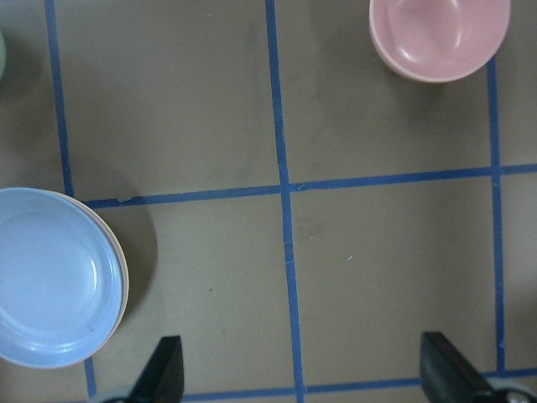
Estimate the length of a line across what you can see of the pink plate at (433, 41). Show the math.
Physical size ~ 12.4 cm
Opposite edges: (372, 41), (502, 41)
Apparent size = 502 - 372 = 130 px
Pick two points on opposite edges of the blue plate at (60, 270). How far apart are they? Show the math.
Physical size ~ 19.3 cm
Opposite edges: (61, 197), (61, 366)
Apparent size = 366 - 197 = 169 px
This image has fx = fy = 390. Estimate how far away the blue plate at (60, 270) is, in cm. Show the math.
Depth = focal length * physical size / apparent size = 390 * 19.3 / 169 = 44.5 cm
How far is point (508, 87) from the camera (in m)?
0.431
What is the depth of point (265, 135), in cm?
43.9
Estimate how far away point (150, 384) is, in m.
0.112
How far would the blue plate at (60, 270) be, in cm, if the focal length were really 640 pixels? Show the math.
Depth = focal length * physical size / apparent size = 640 * 19.3 / 169 = 73.1 cm
